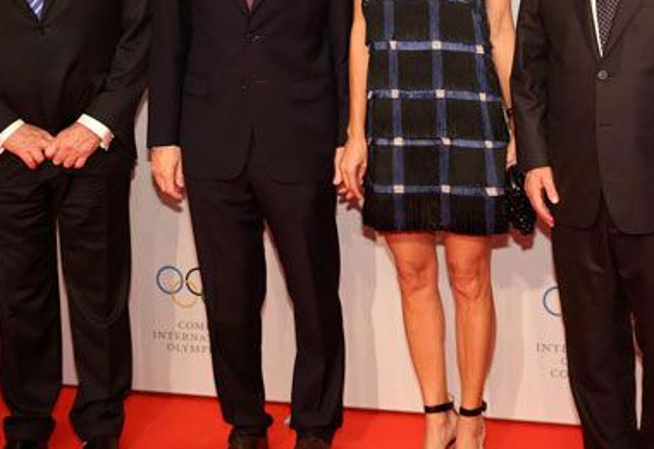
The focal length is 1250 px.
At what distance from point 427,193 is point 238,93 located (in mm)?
625

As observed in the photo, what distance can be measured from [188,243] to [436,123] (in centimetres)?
144

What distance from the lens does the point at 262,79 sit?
11.9 feet

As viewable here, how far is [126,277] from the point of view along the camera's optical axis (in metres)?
4.05

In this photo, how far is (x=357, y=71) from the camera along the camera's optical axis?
12.0ft

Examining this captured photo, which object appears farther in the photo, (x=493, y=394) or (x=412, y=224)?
(x=493, y=394)

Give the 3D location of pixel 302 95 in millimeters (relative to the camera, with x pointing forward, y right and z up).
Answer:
(3664, -73, 380)

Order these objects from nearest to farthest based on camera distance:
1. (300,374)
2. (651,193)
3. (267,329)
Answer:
(651,193), (300,374), (267,329)

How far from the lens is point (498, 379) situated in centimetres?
445

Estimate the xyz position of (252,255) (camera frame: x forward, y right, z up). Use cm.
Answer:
(387, -23, -9)

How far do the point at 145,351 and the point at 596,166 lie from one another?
217cm

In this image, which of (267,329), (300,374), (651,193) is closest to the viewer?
(651,193)

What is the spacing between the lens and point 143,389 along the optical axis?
4.85 m

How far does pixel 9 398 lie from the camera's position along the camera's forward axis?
13.4 ft

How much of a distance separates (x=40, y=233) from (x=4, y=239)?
11 centimetres

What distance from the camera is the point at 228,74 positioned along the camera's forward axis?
12.0ft

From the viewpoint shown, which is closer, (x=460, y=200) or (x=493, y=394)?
(x=460, y=200)

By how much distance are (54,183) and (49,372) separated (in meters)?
0.66

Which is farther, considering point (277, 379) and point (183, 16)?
point (277, 379)

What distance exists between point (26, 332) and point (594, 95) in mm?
1941

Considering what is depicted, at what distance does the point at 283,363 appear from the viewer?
15.3ft

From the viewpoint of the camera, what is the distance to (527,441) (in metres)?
4.28

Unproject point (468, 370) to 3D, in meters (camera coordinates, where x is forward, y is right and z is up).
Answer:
(3.86, 0.44, -0.45)
